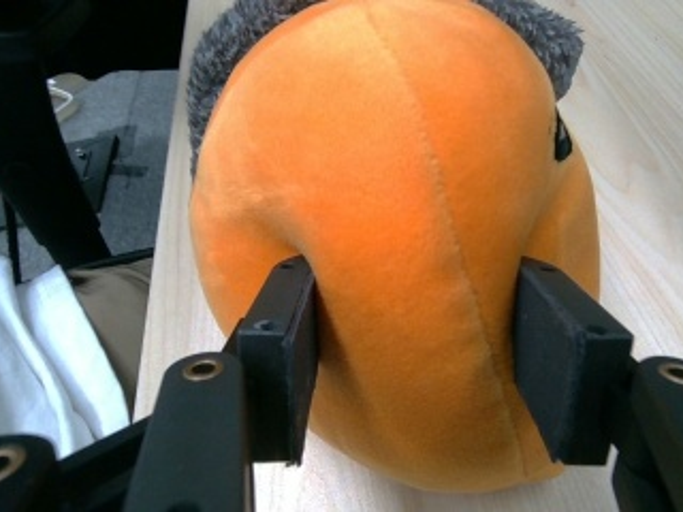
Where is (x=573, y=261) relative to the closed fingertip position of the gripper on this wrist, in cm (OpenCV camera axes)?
(4.5, -0.5, 0.5)

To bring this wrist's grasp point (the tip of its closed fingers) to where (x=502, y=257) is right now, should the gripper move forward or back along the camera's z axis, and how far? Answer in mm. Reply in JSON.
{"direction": "back", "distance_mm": 24}

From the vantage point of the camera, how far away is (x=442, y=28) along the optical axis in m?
0.086

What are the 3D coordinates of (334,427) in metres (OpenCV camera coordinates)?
(-0.002, 0.040, 0.109)

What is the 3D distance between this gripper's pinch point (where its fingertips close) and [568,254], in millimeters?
42

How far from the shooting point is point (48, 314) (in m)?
0.310

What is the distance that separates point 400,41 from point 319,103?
1.8 centimetres

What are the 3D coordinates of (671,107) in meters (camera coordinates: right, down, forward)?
(0.186, -0.084, 0.250)

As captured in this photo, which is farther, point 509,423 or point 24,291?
point 24,291

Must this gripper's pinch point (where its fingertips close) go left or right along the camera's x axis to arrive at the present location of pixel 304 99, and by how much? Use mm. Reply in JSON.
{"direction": "left", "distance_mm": 22}

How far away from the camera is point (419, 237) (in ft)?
0.270

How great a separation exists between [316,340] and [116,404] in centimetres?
22.9

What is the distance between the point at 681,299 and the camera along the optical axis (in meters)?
0.184

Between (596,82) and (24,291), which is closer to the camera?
(596,82)

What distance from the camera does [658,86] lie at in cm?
26.2

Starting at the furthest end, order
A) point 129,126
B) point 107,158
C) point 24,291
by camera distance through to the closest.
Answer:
1. point 129,126
2. point 107,158
3. point 24,291

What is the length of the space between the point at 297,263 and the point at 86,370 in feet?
0.797

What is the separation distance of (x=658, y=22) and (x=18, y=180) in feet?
1.721

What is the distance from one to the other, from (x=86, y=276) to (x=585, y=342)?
35.8 cm

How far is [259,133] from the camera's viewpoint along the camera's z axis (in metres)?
0.093

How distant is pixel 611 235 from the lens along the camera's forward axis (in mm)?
207

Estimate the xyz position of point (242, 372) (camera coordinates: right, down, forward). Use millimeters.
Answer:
(-14, 17, 68)

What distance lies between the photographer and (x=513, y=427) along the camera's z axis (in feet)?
0.300

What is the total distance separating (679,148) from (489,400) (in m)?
0.222

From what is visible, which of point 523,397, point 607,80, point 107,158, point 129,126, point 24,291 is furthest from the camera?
point 129,126

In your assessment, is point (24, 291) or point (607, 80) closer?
point (607, 80)

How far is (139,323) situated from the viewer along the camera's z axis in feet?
0.998
